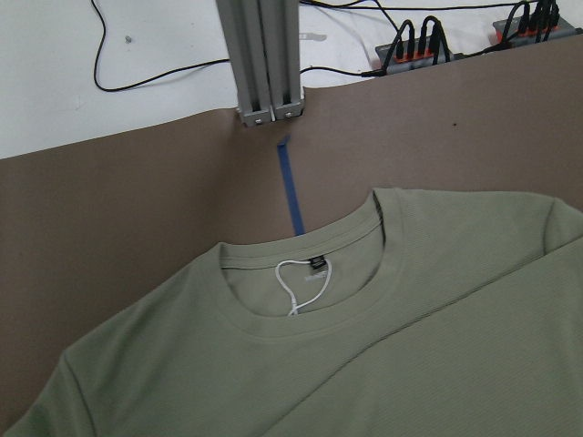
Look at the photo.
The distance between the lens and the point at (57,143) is 58.4 centimetres.
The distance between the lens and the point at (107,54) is 63.6 centimetres.
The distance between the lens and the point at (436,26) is 51.9 centimetres.
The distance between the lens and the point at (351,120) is 45.7 centimetres.
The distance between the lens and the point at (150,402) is 36.9 centimetres.
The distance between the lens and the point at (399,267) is 40.0 centimetres.
